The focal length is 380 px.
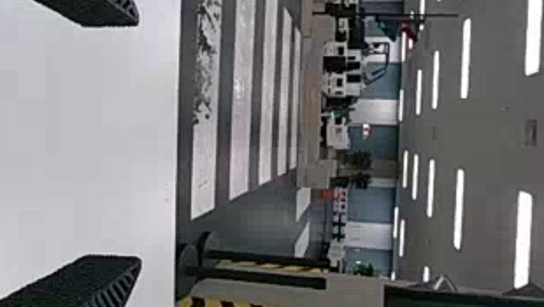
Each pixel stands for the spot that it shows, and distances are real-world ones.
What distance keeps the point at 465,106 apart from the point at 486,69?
3.282 ft

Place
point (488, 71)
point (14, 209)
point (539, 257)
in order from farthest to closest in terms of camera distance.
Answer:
point (488, 71)
point (539, 257)
point (14, 209)

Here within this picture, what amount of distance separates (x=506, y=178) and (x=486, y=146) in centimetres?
75.4

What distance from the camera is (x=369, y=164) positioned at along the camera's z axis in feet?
43.832

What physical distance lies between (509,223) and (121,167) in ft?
14.905

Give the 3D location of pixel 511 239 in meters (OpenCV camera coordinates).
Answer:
(2.545, 0.913, 3.983)

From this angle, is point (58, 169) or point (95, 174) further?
point (95, 174)

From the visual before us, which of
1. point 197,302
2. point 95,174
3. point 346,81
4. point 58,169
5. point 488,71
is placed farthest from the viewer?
point 346,81

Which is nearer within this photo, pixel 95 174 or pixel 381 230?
pixel 95 174

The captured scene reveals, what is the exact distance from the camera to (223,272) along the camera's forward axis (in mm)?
2314

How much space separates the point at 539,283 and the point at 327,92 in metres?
6.387

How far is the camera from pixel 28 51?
1.128ft

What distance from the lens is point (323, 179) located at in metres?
6.702

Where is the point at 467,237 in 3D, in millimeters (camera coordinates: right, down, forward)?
(2864, 1232, 5518)

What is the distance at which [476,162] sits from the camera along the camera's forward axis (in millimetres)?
5225

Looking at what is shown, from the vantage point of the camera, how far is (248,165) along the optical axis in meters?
3.728

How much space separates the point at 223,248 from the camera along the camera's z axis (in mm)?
3186

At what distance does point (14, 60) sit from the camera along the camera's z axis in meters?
0.332

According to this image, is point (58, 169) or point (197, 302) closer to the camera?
point (58, 169)

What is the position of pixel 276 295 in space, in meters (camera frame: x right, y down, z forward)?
(0.030, 0.903, 2.456)

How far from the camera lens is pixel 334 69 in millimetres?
9112

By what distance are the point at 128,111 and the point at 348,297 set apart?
2351 millimetres

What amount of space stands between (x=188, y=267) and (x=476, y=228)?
4.302 m
